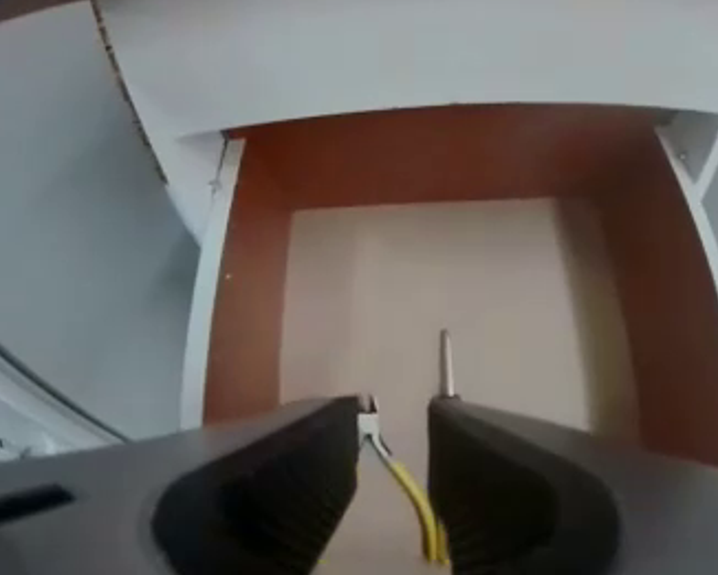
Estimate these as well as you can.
**Question:** What's the range from the camera to the screwdriver at (443, 362), in cm? A rough figure will do. Leave out the unit.
**Answer:** 24

**Question:** I'm trying to figure out if the drawer at (260, 320) or the point at (351, 258) is closer to the camera. Which?
**Answer:** drawer at (260, 320)

**Question:** Work out how far the point at (216, 122) is from the camera's viewpoint. Give it in cm. A rough figure will do. Leave out the unit.
**Answer:** 14

